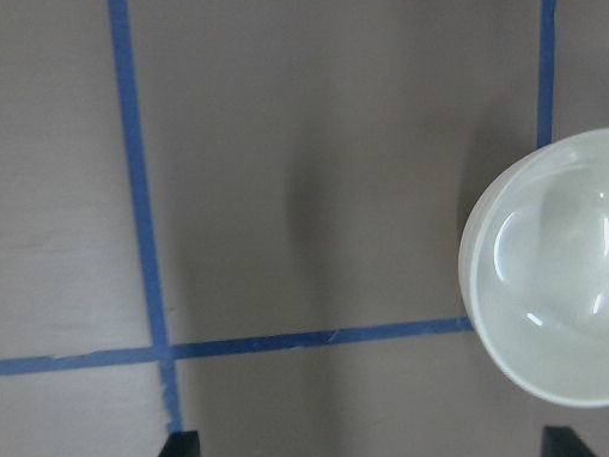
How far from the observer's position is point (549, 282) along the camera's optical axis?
0.351 m

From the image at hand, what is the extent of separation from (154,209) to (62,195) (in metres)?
0.050

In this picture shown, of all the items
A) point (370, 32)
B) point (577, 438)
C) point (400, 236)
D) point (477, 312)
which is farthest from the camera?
point (400, 236)

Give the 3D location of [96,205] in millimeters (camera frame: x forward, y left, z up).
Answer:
(318, 117, 13)

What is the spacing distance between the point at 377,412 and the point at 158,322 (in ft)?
0.496

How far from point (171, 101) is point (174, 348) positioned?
14.6cm

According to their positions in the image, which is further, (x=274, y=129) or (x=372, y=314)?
(x=372, y=314)

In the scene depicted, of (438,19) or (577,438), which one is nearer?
(577,438)

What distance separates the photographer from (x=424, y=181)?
0.336 meters

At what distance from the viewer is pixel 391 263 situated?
342 mm

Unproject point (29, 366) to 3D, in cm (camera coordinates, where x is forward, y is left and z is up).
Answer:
(33.0, 16.2, -8.1)

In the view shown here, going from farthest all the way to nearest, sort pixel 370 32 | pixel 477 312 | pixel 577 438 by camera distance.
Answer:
pixel 370 32 > pixel 477 312 > pixel 577 438

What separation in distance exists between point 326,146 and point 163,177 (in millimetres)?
95

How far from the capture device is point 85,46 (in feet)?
0.995

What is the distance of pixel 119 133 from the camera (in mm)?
313

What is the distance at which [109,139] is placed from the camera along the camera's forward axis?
313 mm

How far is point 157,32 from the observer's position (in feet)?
1.003

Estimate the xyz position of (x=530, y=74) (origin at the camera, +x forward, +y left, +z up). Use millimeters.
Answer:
(331, -136, 92)

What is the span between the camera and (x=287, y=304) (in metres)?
0.339

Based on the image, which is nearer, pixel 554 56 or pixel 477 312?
pixel 477 312

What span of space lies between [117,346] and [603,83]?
0.336 m

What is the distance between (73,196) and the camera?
316mm

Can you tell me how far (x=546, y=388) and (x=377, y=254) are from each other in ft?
0.394
